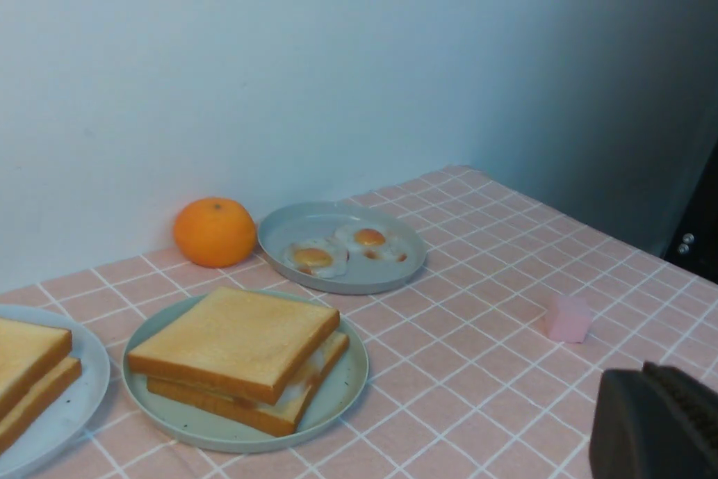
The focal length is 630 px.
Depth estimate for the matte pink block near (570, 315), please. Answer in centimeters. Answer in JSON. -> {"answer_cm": 66.7}
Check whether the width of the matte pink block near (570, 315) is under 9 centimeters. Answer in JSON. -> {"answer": true}
